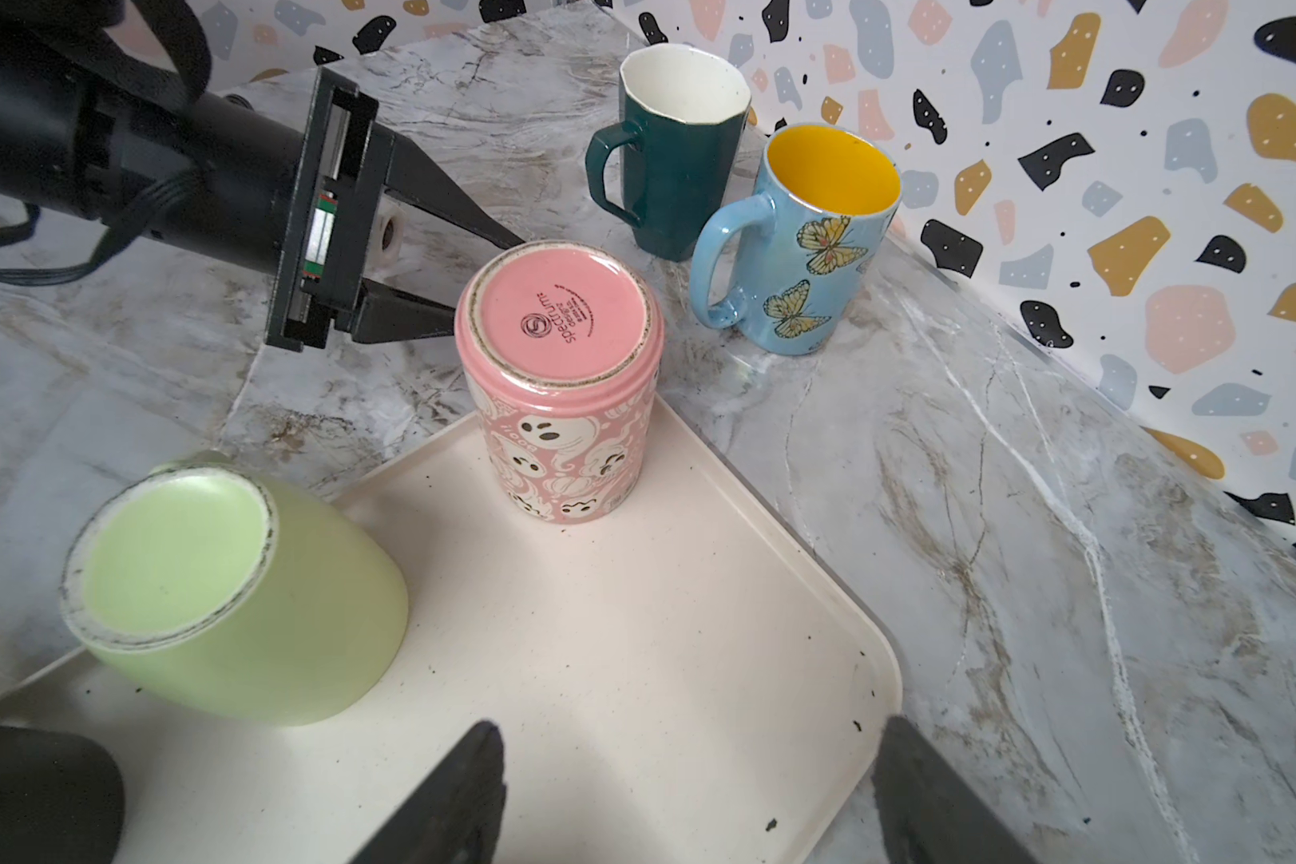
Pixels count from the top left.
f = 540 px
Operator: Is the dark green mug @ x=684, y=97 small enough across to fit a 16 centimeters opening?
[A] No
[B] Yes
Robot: B
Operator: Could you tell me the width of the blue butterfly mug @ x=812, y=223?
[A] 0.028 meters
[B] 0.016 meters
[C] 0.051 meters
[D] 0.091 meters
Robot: D
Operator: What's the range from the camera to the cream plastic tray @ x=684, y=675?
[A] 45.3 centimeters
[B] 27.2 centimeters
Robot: B
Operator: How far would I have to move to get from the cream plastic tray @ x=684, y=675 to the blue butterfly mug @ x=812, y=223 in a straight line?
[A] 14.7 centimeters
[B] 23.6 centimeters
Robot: B
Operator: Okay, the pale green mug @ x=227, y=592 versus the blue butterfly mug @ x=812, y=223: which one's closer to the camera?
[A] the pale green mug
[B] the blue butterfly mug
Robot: A
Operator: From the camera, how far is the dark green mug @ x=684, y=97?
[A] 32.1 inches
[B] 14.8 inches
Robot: B
